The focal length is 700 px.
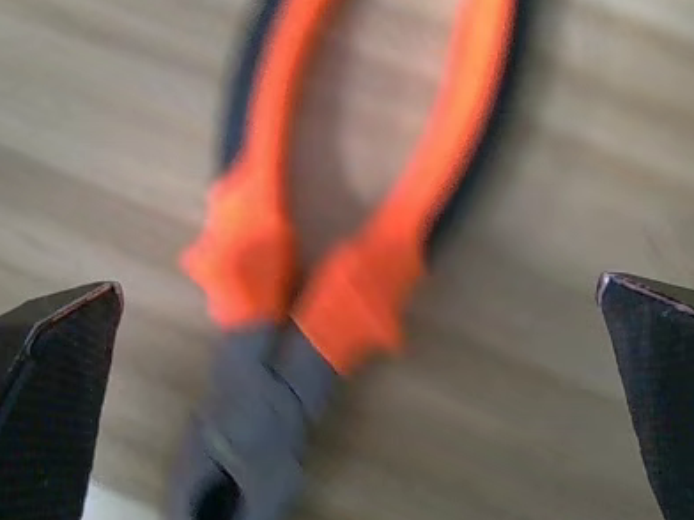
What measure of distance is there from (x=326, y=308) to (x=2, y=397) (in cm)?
7.2

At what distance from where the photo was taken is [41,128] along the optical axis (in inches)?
5.76

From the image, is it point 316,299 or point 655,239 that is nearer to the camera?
point 316,299

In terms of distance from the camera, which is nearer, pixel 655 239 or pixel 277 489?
pixel 277 489

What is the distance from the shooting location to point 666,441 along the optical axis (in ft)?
0.288

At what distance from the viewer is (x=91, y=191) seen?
14.6cm

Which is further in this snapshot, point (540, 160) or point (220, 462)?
point (540, 160)

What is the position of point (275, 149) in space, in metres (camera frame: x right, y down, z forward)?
(-0.014, -0.021, 0.133)

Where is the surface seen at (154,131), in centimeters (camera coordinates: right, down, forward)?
(-4.1, -2.8, 14.8)

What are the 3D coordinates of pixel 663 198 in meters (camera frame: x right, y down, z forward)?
(0.067, -0.013, 0.153)

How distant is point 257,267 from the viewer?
13.1cm

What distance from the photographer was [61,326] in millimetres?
78

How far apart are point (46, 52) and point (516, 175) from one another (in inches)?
4.13

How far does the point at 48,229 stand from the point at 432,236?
81 mm

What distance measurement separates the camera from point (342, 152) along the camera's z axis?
0.148 meters

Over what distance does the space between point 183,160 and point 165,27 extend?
30mm

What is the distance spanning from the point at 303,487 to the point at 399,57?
9.3 centimetres

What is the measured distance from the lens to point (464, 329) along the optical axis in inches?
5.82

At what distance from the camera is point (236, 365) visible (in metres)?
0.132

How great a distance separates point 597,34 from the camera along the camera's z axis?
15.4cm

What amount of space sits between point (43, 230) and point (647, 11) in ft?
0.457
